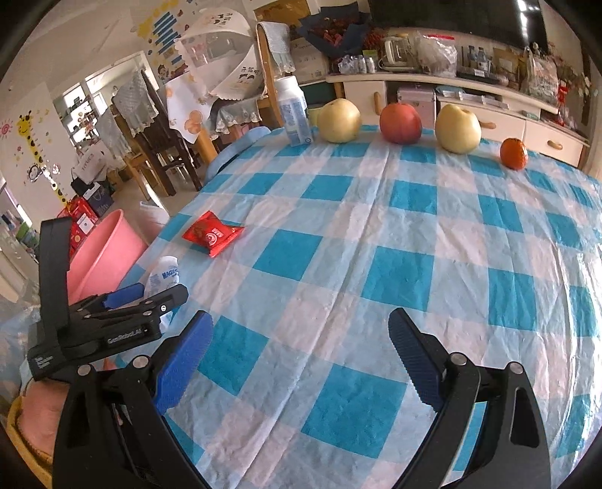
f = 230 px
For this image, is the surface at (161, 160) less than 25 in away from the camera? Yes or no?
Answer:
No.
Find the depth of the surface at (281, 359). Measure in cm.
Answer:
Roughly 16.2 cm.
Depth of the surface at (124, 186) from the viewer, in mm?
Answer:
Roughly 2600 mm.
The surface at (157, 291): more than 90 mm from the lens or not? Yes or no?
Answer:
Yes.
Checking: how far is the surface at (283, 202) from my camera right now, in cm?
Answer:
Its depth is about 29.3 cm.
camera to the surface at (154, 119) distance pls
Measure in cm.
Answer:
Roughly 96.7 cm from the viewpoint.
